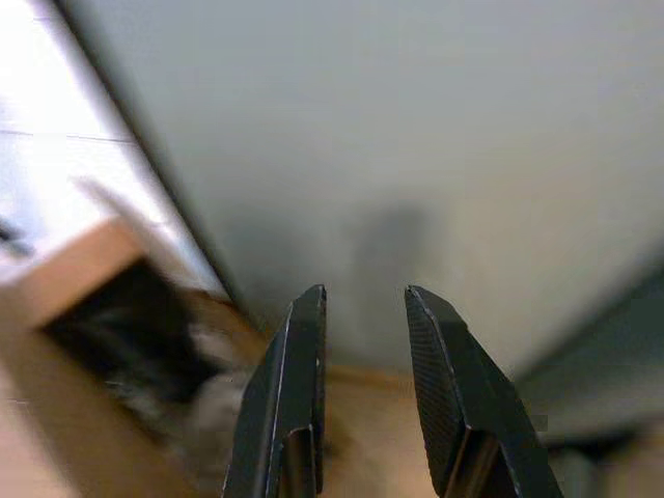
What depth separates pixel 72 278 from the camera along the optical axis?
498mm

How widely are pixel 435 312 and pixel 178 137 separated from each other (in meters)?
0.25

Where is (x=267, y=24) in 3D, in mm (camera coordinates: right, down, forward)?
(-31, -104, 196)

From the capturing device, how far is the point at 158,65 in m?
0.23

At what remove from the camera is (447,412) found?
2.98 inches

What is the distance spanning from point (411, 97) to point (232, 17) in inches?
3.74

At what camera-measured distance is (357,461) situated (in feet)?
2.65

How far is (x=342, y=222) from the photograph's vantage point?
34.0cm

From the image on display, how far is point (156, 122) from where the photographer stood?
0.28 metres

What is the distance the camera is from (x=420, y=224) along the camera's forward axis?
0.32m

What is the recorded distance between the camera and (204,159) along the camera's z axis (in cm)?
30.6

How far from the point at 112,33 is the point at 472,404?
0.824ft

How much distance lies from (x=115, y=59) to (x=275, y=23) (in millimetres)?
109

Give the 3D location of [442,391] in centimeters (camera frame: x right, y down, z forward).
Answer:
(2.1, 2.8, 8.0)

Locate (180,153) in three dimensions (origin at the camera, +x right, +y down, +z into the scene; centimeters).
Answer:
(-11.4, -6.8, 30.8)

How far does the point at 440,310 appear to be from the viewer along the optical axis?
0.315ft

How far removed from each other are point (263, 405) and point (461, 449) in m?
0.03

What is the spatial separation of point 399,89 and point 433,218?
117mm

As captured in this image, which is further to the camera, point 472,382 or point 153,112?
point 153,112
